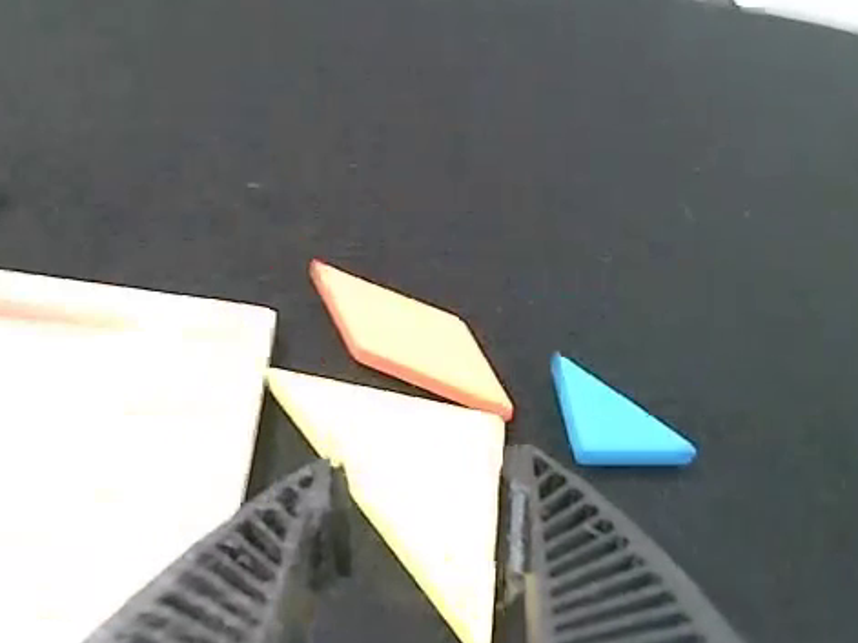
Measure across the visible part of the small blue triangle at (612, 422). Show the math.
True size ≈ 2.4 cm
Edge pixels: (584, 465), (629, 399)
Apparent size = √((629 − 584)² + (465 − 399)²) = 80 px
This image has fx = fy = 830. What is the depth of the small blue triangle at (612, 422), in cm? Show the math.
Distance = focal length × true size / apparent size = 830 × 2.4 / 80 = 24.9 cm
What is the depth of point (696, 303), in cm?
28.1
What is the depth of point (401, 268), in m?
0.270
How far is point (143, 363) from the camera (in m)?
0.232
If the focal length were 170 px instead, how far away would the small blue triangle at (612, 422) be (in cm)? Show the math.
Distance = focal length × true size / apparent size = 170 × 2.4 / 80 = 5.1 cm
